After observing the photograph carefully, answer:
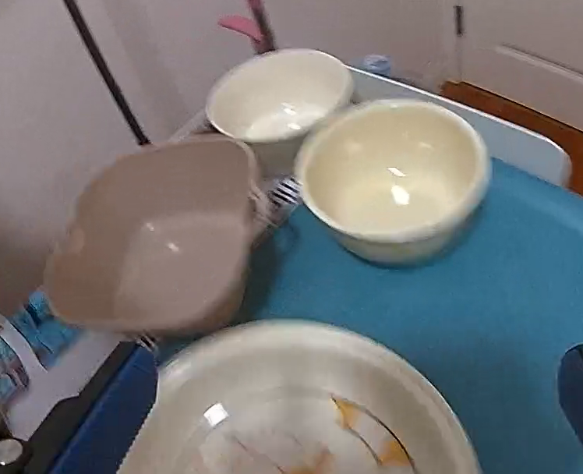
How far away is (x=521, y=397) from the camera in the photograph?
239 millimetres

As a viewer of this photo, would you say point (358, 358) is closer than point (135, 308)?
Yes

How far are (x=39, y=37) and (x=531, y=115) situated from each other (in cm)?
143.7

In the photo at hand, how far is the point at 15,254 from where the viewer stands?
2.668 ft

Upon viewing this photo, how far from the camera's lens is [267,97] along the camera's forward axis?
41.0 cm

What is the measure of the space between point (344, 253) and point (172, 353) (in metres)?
0.14

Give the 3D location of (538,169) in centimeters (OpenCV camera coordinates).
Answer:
(18.0, -4.9, 31.8)

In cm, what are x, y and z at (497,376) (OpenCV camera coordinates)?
(11.6, 8.2, 25.1)

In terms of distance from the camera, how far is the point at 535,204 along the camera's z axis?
30.8 cm

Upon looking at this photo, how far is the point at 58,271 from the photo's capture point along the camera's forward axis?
1.060 feet

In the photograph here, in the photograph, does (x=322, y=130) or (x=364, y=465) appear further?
(x=322, y=130)

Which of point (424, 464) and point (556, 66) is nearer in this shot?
point (424, 464)

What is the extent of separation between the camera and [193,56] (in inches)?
35.06

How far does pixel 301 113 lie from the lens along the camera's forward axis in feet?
1.35

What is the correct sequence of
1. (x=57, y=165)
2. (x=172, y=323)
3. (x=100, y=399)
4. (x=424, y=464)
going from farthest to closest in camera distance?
(x=57, y=165) > (x=172, y=323) > (x=424, y=464) > (x=100, y=399)

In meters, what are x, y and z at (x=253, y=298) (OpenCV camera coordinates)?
(-0.026, 0.042, 0.331)

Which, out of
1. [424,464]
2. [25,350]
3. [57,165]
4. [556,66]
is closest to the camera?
[424,464]

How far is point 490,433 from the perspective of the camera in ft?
0.76

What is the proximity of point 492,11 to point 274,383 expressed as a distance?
1388 mm

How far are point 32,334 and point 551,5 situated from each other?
1.38m

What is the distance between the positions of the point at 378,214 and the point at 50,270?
0.24 metres

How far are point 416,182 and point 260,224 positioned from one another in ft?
0.40

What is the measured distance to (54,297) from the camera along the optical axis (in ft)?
0.99
